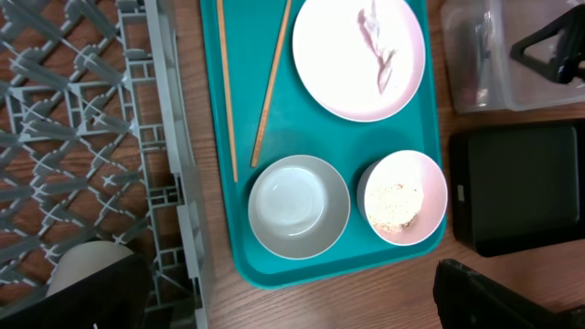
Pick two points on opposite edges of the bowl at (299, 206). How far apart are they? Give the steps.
True span ~ 12.0 cm
Opposite edges: (299, 155), (299, 259)
Apparent span = 259 - 155 = 104 px
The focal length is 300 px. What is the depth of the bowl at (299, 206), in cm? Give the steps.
Depth = focal length * true span / apparent span = 300 * 12.0 / 104 = 34.6 cm
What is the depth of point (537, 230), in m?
0.488
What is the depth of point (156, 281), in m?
0.334
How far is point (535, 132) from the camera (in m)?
0.481
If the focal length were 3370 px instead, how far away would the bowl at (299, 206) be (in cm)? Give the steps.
Depth = focal length * true span / apparent span = 3370 * 12.0 / 104 = 388.8 cm
